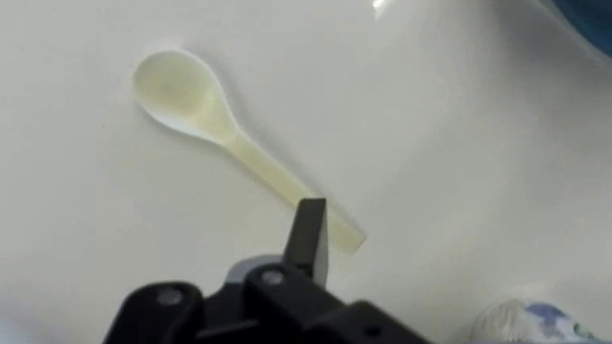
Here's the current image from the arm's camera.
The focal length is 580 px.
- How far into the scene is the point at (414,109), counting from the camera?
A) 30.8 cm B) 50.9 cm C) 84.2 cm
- A) 30.8 cm
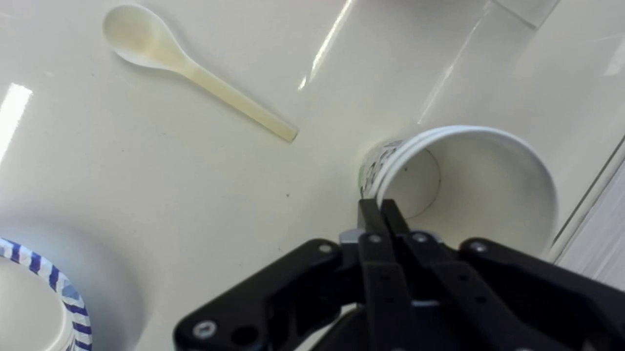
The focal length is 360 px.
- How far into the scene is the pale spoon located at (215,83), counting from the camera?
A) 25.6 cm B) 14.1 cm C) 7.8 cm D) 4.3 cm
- A) 25.6 cm
